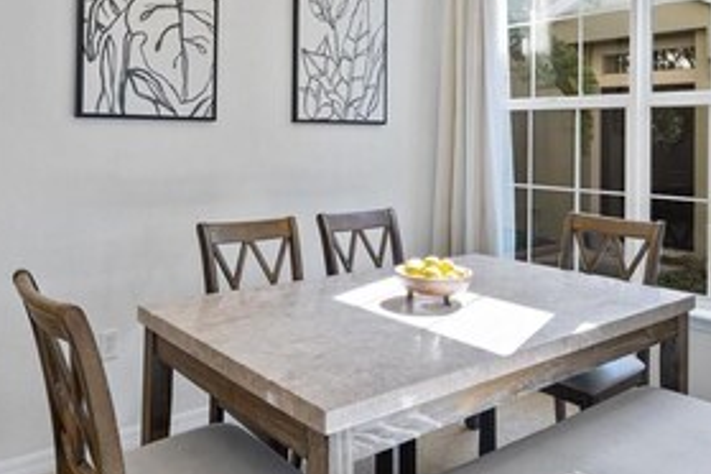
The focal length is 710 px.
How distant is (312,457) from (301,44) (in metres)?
2.21

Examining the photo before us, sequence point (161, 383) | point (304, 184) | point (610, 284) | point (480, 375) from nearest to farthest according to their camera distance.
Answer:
point (480, 375) → point (161, 383) → point (610, 284) → point (304, 184)

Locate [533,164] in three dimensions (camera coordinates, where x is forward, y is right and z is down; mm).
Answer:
(3739, 935, -406)

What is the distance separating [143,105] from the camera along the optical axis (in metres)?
2.77

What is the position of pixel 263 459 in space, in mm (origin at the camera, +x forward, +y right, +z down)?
(1803, -225, 517)

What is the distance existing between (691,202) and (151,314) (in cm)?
237

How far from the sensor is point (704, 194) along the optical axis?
122 inches

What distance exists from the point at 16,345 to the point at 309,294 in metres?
1.19

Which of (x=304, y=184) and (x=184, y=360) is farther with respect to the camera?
(x=304, y=184)

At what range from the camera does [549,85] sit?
11.8 ft

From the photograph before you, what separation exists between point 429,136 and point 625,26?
3.83ft

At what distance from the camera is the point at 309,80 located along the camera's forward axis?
130 inches

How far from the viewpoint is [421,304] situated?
84.0 inches

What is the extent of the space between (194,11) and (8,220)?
1100 millimetres

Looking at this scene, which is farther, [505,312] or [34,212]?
[34,212]

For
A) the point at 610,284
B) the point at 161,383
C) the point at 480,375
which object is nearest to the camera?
the point at 480,375

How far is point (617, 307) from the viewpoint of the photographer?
85.0 inches

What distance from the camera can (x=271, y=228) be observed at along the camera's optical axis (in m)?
2.55

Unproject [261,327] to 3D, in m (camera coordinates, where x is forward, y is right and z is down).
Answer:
(1.88, -0.25, 0.22)

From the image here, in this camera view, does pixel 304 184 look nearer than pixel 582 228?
No

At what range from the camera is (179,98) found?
286cm

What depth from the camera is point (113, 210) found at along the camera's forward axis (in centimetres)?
279

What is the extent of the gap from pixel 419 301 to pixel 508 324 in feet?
0.98
